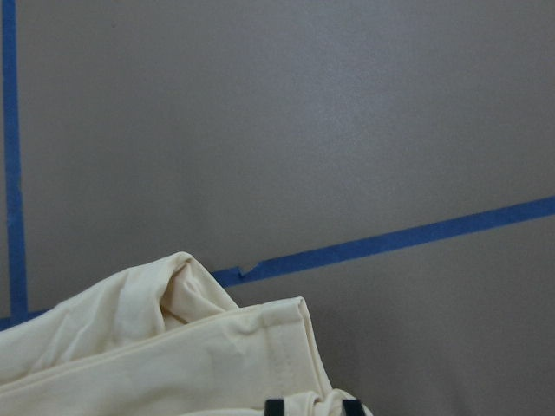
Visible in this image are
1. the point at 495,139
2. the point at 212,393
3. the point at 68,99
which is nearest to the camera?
the point at 212,393

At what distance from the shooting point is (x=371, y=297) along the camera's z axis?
21.7cm

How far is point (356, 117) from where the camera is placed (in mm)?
248

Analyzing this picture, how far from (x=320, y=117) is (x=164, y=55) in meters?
0.11

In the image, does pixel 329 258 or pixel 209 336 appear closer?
pixel 209 336

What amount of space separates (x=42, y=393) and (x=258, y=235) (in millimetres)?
131

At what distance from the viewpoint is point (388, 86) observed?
253 millimetres

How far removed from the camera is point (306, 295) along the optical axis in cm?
22.0

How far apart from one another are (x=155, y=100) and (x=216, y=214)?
0.289 feet

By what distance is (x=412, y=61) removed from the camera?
0.841 ft

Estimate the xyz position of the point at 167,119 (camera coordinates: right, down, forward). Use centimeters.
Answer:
(-7.0, -5.6, 25.5)

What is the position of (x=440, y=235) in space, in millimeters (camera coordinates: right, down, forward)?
(90, 16, 225)

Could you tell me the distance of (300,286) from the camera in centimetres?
22.1

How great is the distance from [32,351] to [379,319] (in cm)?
17.7

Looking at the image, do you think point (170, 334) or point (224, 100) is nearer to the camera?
point (170, 334)

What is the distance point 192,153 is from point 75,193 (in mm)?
75

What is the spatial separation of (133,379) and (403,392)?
0.439ft

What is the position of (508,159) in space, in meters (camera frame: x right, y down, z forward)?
(0.135, -0.028, 0.235)

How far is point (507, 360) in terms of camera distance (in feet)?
0.67

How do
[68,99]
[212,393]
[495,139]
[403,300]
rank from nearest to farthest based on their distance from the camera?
[212,393]
[403,300]
[495,139]
[68,99]

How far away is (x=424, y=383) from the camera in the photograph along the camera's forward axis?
0.671 ft

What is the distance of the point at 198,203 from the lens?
0.780 feet

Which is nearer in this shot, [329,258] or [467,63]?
[329,258]
